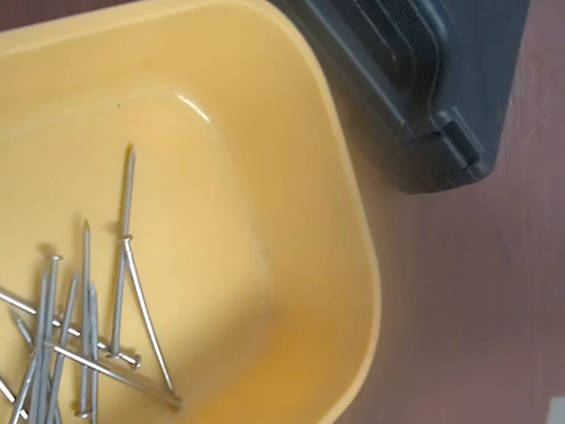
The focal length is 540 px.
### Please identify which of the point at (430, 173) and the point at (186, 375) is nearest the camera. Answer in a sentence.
Pretty sure it's the point at (186, 375).

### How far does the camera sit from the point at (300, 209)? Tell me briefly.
Roughly 26.9 cm.

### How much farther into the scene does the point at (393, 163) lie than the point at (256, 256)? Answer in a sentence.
The point at (393, 163) sits 7.1 cm further back.

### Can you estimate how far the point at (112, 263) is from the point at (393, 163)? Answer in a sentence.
They're about 19.8 cm apart.

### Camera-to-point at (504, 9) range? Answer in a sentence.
I'd say 36.7 cm.

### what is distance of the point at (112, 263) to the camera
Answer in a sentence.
It's roughly 22.7 cm from the lens.

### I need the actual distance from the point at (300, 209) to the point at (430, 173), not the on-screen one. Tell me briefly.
Close to 11.8 cm.

